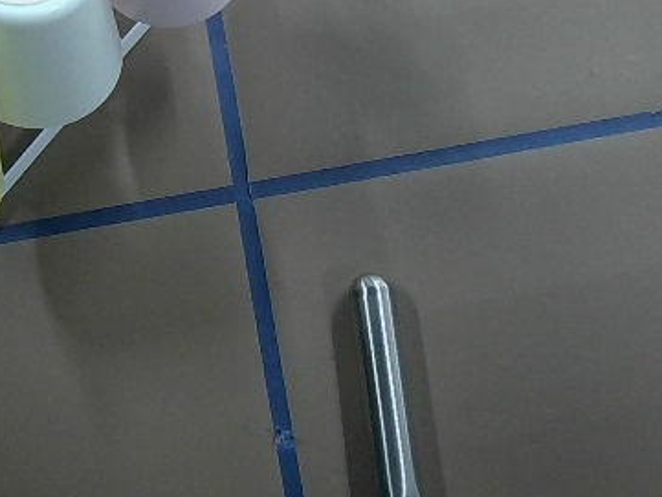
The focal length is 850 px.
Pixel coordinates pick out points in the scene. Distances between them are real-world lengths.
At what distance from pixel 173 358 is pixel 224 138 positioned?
0.403 ft

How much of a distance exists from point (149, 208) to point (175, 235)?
2.1 centimetres

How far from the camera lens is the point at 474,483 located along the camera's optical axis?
457 mm

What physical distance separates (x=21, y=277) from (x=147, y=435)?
0.109m

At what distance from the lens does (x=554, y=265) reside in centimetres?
46.6

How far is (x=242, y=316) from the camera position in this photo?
0.464 m

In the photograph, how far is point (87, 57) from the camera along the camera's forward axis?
14.02 inches

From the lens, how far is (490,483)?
1.500 feet

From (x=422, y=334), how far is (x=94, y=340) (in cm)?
17.6

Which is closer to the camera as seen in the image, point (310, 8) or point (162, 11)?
point (162, 11)

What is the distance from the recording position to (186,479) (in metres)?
0.457

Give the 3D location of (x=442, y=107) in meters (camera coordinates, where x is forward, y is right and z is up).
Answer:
(0.472, 0.062, 0.079)

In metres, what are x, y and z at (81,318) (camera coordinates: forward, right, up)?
(0.463, -0.134, -0.037)

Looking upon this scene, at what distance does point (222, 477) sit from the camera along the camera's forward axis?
18.01 inches

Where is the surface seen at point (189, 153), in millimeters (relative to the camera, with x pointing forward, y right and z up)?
(470, -78, 53)

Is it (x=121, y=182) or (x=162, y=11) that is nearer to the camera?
(x=162, y=11)

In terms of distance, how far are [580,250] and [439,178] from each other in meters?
0.086

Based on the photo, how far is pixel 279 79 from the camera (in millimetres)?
473

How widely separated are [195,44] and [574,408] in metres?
0.288

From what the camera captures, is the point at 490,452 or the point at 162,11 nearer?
the point at 162,11

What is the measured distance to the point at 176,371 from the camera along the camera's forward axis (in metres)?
0.461
